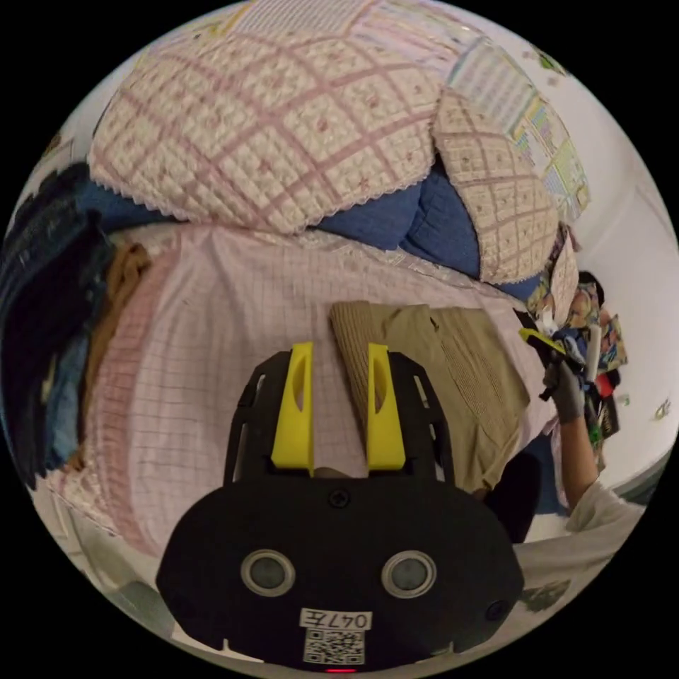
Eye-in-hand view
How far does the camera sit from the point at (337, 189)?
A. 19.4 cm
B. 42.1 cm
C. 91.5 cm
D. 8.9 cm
B. 42.1 cm
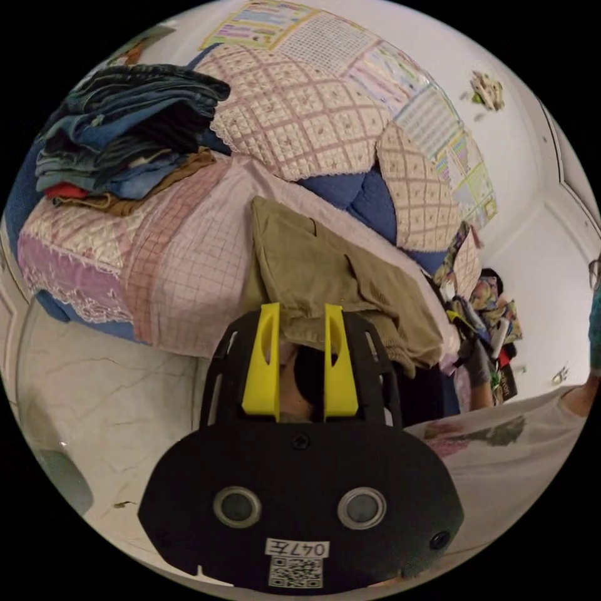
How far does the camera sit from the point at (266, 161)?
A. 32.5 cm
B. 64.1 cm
B. 64.1 cm
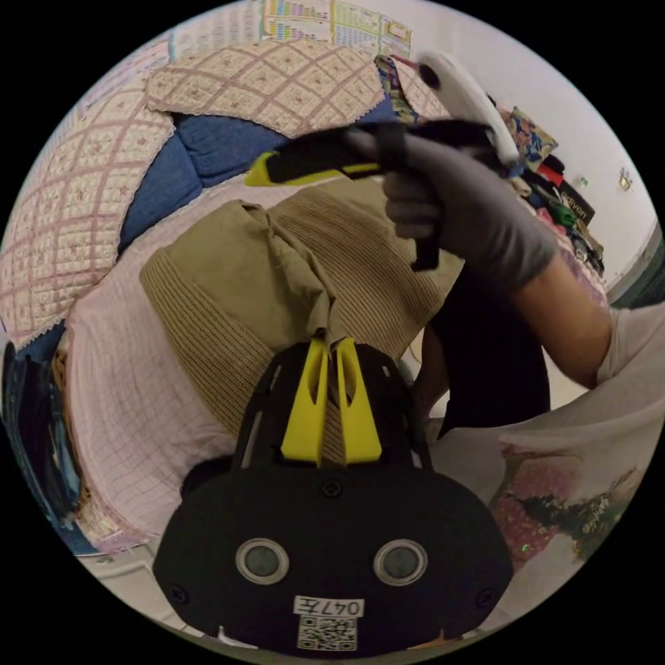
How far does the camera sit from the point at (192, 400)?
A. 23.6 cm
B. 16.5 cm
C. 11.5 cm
A. 23.6 cm
